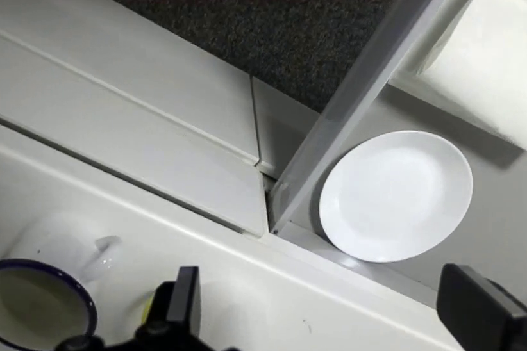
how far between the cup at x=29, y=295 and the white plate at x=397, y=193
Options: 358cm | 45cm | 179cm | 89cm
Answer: 45cm
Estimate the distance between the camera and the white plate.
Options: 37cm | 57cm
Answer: 57cm
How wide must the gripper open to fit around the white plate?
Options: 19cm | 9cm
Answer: 19cm
